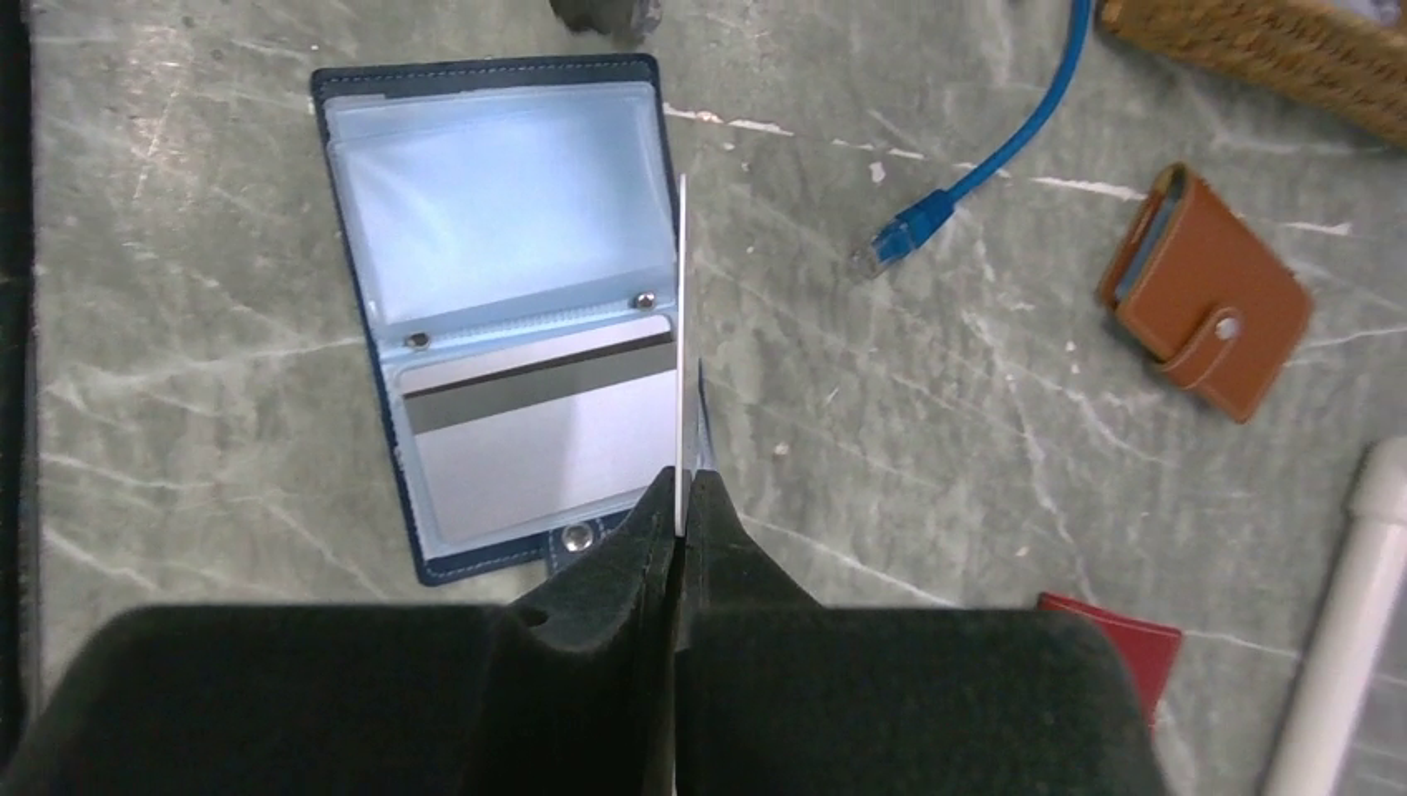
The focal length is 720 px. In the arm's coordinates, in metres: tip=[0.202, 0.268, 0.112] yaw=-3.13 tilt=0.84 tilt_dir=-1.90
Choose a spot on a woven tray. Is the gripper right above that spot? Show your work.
Woven tray: at (1301, 48)
Spot straight below the gripper: (604, 428)
Gap right in the picture ≈ 0.275 m
Gap up in the picture ≈ 0.144 m
Picture right, in the arm's axes = (cos(yaw), sin(yaw)) = (cos(-3.13), sin(-3.13)) = (-1.000, -0.012)
Picture up, in the arm's axes = (-sin(yaw), cos(yaw)) = (0.012, -1.000)
Move = gap right × picture right + gap up × picture up = 0.275 × (-1.000, -0.012) + 0.144 × (0.012, -1.000) = (-0.273, -0.147) m
New position = tip + move = (0.202, 0.268) + (-0.273, -0.147) = (-0.071, 0.121) m
Length of the move = √((-0.273)² + (-0.147)²) = 0.310 m
Lined up (within 0.02 m)? 0.310 ≥ 0.02, so no
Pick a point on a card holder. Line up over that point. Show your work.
Card holder: at (1203, 294)
Spot straight below the gripper: (604, 428)
Gap right in the picture ≈ 0.265 m
Gap up in the picture ≈ 0.048 m
Picture right, in the arm's axes = (cos(yaw), sin(yaw)) = (cos(-3.13), sin(-3.13)) = (-1.000, -0.012)
Picture up, in the arm's axes = (-sin(yaw), cos(yaw)) = (0.012, -1.000)
Move = gap right × picture right + gap up × picture up = 0.265 × (-1.000, -0.012) + 0.048 × (0.012, -1.000) = (-0.264, -0.051) m
New position = tip + move = (0.202, 0.268) + (-0.264, -0.051) = (-0.062, 0.217) m
Length of the move = √((-0.264)² + (-0.051)²) = 0.269 m
Lined up already (within 0.02 m)? 0.269 ≥ 0.02, so no
